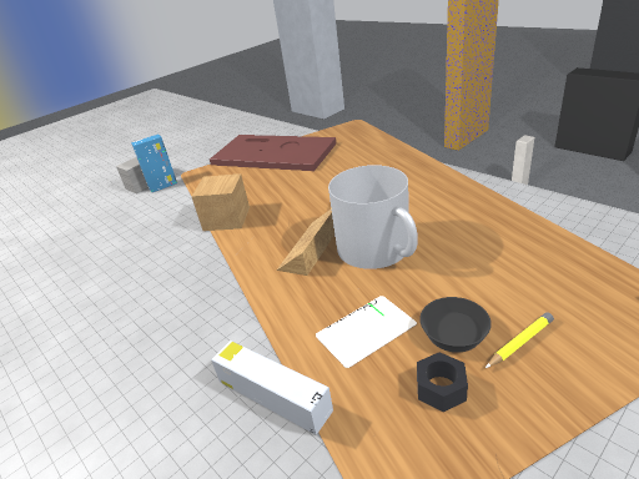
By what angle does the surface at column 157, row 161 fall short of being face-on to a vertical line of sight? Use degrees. 90 deg
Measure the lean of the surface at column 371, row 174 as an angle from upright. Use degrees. 0 deg
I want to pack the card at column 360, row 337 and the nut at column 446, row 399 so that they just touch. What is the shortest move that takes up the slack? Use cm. 4.6 cm
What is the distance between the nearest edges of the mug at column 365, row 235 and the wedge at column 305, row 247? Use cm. 1.2 cm
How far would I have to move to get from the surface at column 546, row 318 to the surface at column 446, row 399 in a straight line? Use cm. 13.5 cm
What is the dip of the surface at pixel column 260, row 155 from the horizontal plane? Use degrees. 1 deg
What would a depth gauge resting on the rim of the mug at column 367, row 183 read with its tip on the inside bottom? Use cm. 7.8 cm
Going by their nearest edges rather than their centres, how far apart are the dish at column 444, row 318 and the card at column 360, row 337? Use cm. 1.0 cm
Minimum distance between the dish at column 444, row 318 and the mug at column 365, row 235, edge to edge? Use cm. 6.2 cm
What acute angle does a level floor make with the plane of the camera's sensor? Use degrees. 56 deg
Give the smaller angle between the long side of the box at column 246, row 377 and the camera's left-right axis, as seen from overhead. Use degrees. 34 deg
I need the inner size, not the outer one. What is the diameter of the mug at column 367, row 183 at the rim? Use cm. 8.6 cm
